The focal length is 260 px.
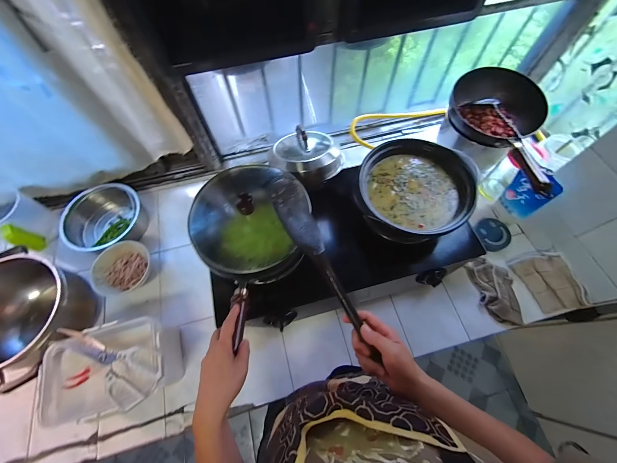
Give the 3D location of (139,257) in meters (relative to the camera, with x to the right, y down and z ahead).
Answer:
(-0.462, 0.072, 0.715)

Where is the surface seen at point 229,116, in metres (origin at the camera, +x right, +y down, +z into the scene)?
(-0.242, -0.352, 0.806)

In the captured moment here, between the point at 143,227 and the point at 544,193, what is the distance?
1.028m

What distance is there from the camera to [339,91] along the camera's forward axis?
84.9 cm

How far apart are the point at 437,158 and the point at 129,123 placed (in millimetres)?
795

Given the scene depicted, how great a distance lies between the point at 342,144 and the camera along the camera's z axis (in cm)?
82.1

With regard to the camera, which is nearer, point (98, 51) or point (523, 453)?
point (523, 453)

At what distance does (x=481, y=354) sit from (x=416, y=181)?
107.2cm

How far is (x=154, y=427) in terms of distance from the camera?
59.3cm

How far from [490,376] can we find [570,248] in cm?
87.3

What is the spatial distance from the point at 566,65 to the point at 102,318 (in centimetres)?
150.1

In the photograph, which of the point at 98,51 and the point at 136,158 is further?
the point at 136,158

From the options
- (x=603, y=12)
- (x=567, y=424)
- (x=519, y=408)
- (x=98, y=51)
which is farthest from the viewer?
(x=519, y=408)

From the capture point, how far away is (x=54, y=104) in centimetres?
57.5

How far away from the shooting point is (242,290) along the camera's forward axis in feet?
1.642

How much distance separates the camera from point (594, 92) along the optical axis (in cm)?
73.9

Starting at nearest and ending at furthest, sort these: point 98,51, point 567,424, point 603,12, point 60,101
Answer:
1. point 98,51
2. point 60,101
3. point 603,12
4. point 567,424

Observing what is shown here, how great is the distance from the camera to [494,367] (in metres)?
1.227

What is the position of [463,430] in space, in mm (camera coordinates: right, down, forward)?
(207, 265, 350)

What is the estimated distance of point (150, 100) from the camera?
0.604 metres

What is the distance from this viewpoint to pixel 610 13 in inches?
26.85

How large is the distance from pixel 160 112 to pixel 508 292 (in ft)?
3.201

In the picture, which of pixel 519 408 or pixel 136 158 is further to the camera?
pixel 519 408
